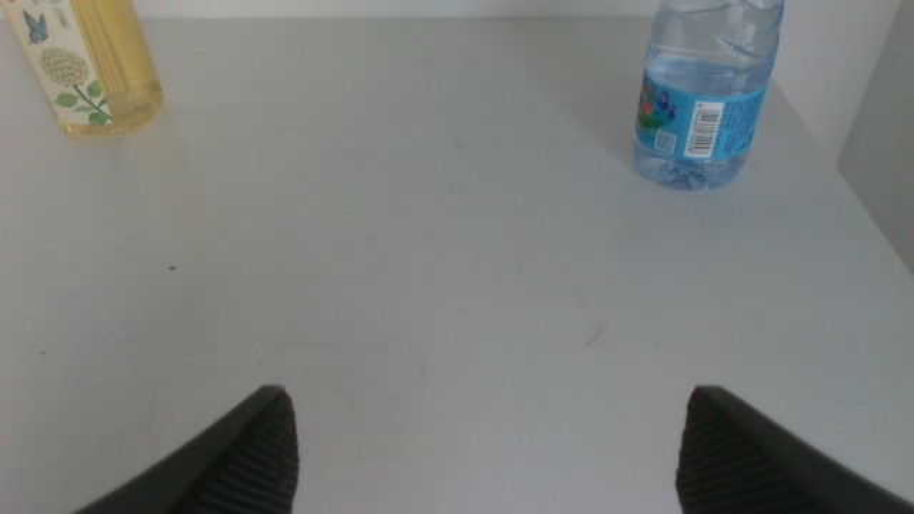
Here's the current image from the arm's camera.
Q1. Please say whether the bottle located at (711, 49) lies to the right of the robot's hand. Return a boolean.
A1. true

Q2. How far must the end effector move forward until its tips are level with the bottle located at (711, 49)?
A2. That'd be 23 centimeters.

